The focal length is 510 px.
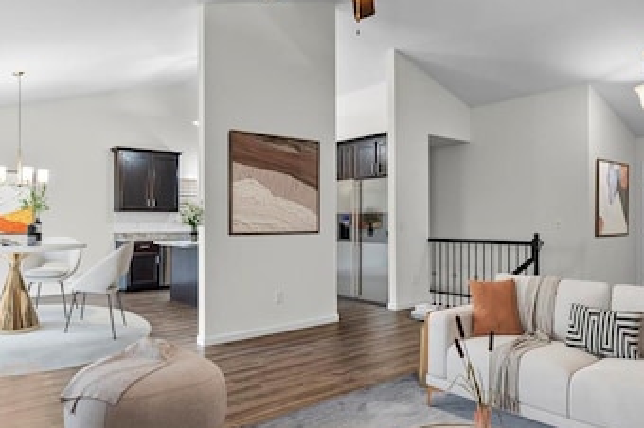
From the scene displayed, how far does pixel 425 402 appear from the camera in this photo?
3221 mm

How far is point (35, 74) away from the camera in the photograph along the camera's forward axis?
5310 mm

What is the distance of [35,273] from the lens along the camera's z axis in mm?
5186

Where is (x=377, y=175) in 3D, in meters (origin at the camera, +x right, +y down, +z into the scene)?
(0.70, -0.51, 6.64)

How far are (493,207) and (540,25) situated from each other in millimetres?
2708

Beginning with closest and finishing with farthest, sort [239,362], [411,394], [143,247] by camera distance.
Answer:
[411,394] < [239,362] < [143,247]

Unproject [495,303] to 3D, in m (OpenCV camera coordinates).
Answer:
(1.08, 0.57, 3.27)

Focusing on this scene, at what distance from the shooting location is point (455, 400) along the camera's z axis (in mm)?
3267

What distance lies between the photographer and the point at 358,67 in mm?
6737

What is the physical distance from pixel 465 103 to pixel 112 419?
21.8 feet

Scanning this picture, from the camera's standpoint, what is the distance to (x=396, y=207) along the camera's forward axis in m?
6.26

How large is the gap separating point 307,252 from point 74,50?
305 centimetres

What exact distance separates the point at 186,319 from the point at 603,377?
4177 millimetres

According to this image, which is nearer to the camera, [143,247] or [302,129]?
[302,129]

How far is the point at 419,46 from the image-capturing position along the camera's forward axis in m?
6.12

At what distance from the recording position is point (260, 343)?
14.9ft

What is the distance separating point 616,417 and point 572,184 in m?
4.91

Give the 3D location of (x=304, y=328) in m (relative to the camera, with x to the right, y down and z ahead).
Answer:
(-0.20, 1.17, 5.14)

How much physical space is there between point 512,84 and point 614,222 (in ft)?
7.95

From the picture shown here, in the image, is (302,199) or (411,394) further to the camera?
(302,199)

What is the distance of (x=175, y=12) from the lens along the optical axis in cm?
444

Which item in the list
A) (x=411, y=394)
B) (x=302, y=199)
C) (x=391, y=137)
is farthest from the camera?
(x=391, y=137)

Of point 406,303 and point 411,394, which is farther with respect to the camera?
point 406,303
